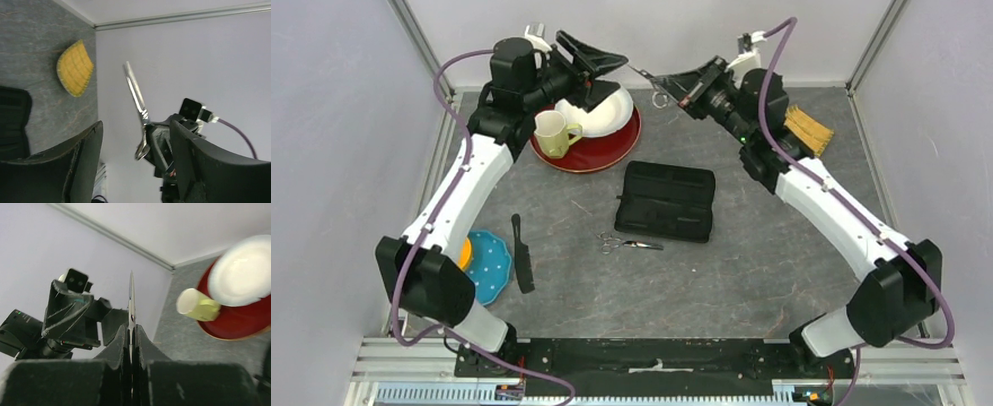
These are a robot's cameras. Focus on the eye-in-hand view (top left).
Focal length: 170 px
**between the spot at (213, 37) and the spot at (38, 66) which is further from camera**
The spot at (213, 37), it's more distant.

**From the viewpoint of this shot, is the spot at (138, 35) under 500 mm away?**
no

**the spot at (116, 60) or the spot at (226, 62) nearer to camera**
the spot at (226, 62)

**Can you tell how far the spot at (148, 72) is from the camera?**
Roughly 806 mm.

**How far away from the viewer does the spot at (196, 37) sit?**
736 mm from the camera.

